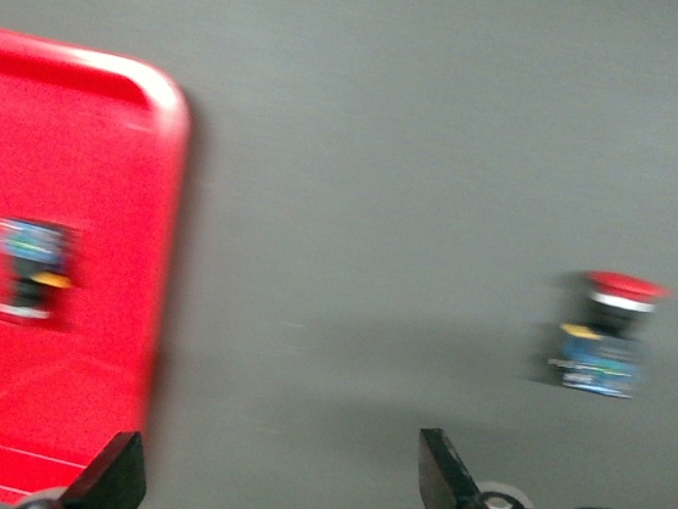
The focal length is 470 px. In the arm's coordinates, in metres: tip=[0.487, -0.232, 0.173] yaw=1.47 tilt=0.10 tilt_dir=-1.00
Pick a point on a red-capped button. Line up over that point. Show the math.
Red-capped button: at (610, 283)
Going straight down, the gripper lands at: (318, 331)
Gap right in the picture ≈ 0.192 m
Gap up in the picture ≈ 0.037 m
Picture right, in the arm's axes = (cos(yaw), sin(yaw)) = (cos(1.47), sin(1.47)) = (0.101, 0.995)
Picture up, in the arm's axes = (-sin(yaw), cos(yaw)) = (-0.995, 0.101)
Move = gap right × picture right + gap up × picture up = 0.192 × (0.101, 0.995) + 0.037 × (-0.995, 0.101) = (-0.017, 0.195) m
New position = tip + move = (0.487, -0.232) + (-0.017, 0.195) = (0.470, -0.037) m
Distance to move = √((-0.017)² + 0.195²) = 0.196 m
Already lined up (within 0.02 m)? 0.196 ≥ 0.02, so no
